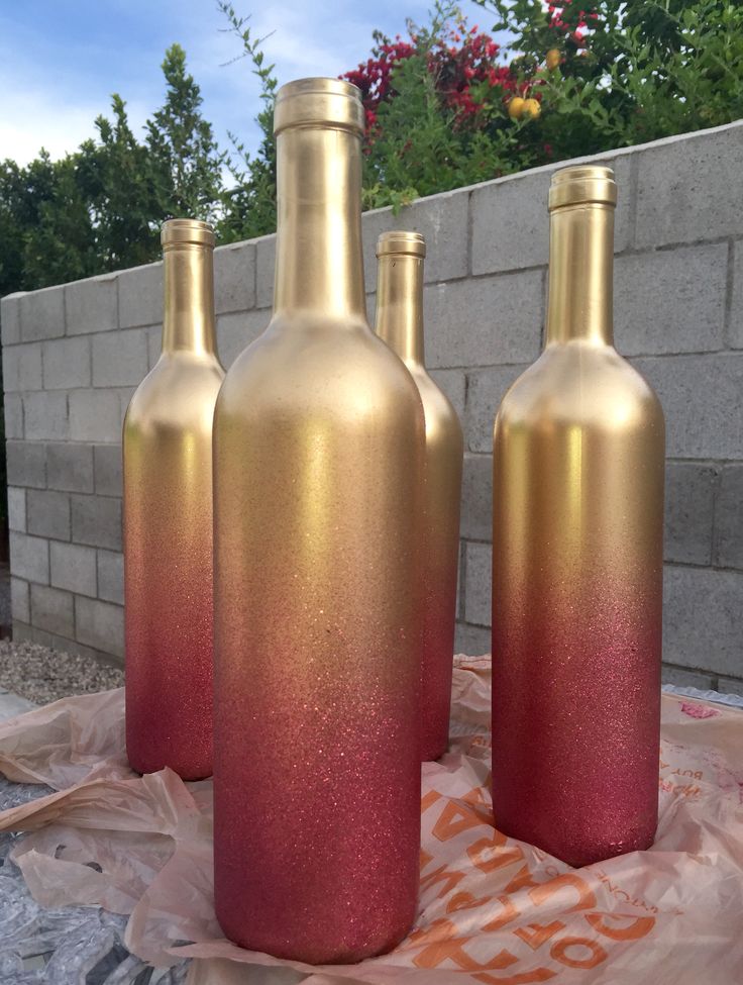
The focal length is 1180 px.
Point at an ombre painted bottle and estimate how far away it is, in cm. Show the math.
Pixel: (317, 582)
Edges: (317, 958), (323, 79)
Size in pixels = sqrt((323 - 317)**2 + (958 - 79)**2) = 879 px
Actual size ~ 29.9 cm
Depth = focal length * actual size / size in pixels = 1180 * 29.9 / 879 = 40.1 cm
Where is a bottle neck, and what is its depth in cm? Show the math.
Pixel: (320, 222)
Edges: (316, 125), (324, 315)
Size in pixels = sqrt((324 - 316)**2 + (315 - 125)**2) = 190 px
Actual size ~ 6.5 cm
Depth = focal length * actual size / size in pixels = 1180 * 6.5 / 190 = 40.4 cm
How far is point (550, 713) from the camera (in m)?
0.471
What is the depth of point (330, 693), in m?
0.397
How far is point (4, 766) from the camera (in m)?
0.570
